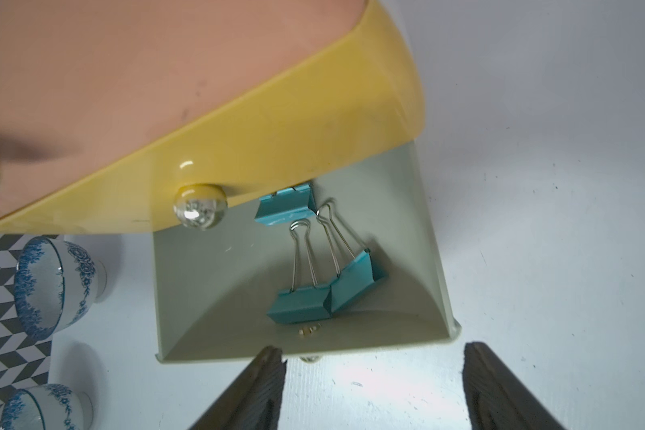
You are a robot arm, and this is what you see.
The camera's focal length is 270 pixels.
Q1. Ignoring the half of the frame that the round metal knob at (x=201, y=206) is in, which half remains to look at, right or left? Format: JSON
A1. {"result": "right"}

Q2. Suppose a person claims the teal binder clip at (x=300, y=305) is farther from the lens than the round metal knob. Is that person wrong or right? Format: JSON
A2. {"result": "right"}

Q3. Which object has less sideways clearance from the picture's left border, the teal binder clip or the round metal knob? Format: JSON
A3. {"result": "the round metal knob"}

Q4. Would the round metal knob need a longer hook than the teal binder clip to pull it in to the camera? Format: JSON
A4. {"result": "no"}

